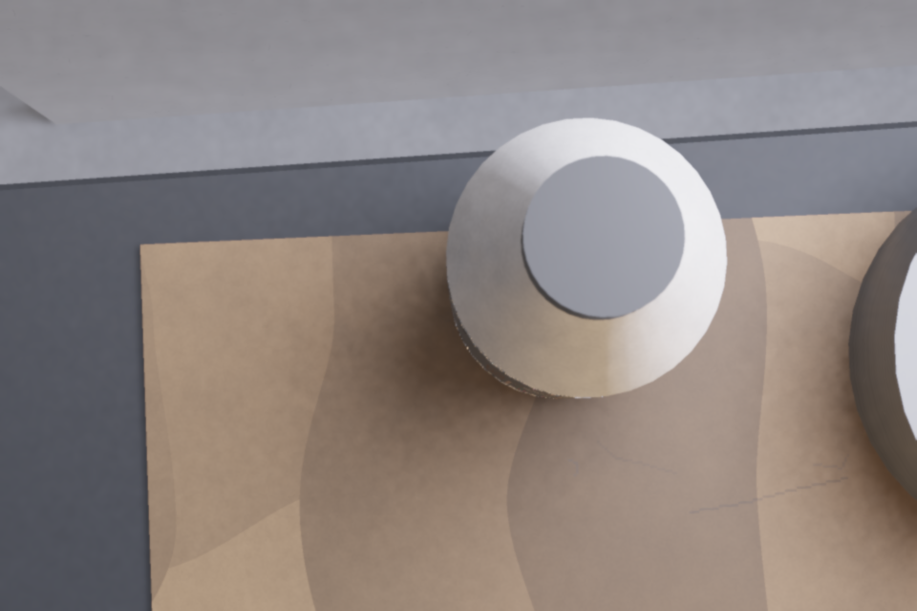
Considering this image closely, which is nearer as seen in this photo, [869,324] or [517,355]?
[517,355]

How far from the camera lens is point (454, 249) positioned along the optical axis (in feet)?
1.124

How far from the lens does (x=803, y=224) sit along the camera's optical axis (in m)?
0.447

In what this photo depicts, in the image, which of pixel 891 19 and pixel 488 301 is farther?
pixel 891 19

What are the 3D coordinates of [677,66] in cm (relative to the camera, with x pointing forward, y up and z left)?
(129.8, 19.0, -17.4)

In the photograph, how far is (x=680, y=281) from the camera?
0.326m

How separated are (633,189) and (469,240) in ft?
0.155

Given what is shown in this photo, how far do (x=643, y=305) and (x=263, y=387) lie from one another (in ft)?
0.557

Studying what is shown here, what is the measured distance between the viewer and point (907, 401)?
396 mm

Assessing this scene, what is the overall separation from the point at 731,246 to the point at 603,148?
12.4 cm

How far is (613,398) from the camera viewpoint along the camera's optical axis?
0.444 meters

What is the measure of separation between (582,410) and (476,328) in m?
0.109

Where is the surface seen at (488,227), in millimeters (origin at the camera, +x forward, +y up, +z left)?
(331, 16, -6)

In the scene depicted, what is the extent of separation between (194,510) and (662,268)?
0.189 metres

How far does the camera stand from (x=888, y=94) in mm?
1362

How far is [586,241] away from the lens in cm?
30.1

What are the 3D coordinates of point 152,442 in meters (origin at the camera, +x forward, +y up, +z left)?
(0.444, -0.037, 0.083)

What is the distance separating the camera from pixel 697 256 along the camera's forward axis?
0.331m

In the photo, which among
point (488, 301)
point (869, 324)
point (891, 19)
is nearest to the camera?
point (488, 301)

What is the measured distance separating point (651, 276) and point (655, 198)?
0.048 ft

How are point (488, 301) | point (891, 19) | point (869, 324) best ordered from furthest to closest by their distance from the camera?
point (891, 19) > point (869, 324) > point (488, 301)

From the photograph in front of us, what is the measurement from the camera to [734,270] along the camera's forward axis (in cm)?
44.6
